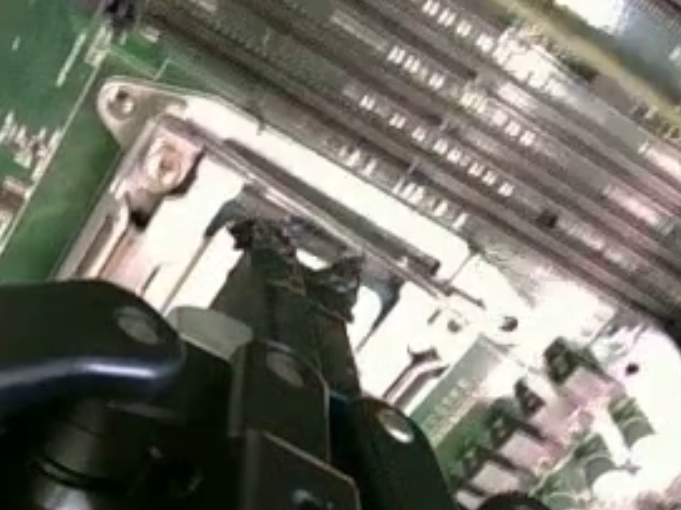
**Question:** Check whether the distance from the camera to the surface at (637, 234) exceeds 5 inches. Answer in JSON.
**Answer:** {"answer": true}

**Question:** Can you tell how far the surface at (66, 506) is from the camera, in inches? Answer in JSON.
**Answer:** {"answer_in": 4.1}

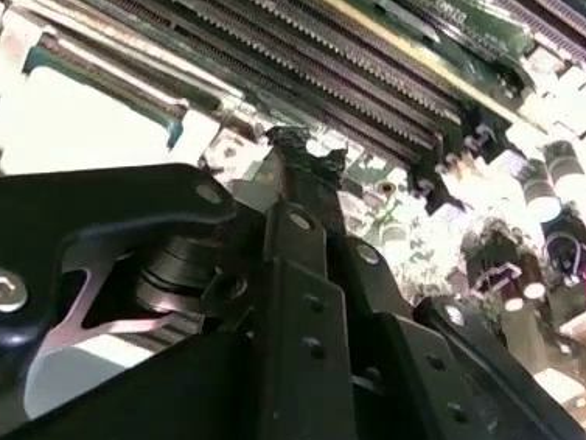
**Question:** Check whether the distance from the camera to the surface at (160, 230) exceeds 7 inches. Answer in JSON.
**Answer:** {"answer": false}

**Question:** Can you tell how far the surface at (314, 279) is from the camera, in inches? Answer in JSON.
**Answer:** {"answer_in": 3.9}

